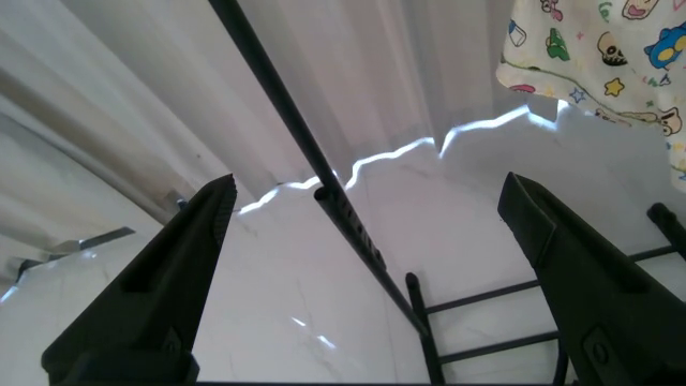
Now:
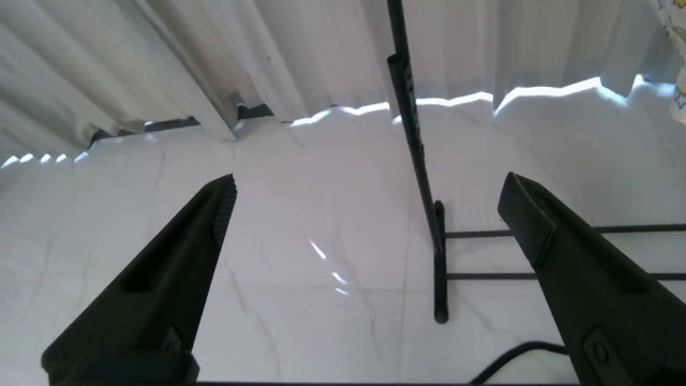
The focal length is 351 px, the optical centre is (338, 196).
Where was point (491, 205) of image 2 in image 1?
[465, 263]
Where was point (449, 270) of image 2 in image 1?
[440, 353]
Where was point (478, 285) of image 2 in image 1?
[474, 363]
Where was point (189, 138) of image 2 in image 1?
[129, 248]
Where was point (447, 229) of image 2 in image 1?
[426, 304]
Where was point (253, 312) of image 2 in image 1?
out of view
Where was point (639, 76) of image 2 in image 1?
[561, 101]
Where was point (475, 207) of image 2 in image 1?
[448, 271]
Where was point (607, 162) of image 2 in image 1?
[563, 194]
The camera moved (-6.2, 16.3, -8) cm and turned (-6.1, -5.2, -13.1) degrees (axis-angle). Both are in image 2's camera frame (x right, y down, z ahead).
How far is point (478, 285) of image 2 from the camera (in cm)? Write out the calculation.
Match in image 1: (474, 363)
Lens distortion: small
Without the rotation = (474, 363) rotated by (6.1, 5.2, 13.1) degrees = (467, 353)
Parallax in y = 353 - 285 = 68 px
Pixels from centre = 353 - 196 = 157 px
Depth = (focal length * move down - pixels from centre * move ahead) / parallax = (351 * 16.3 - 157 * (-8)) / 68 = (5721.3 - (-1256)) / 68 = 6977.3 / 68 = 102.6 cm
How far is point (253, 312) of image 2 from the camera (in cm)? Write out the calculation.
Match in image 1: out of view, so can't triangulate
Depth by eye ≈ 117.4 cm
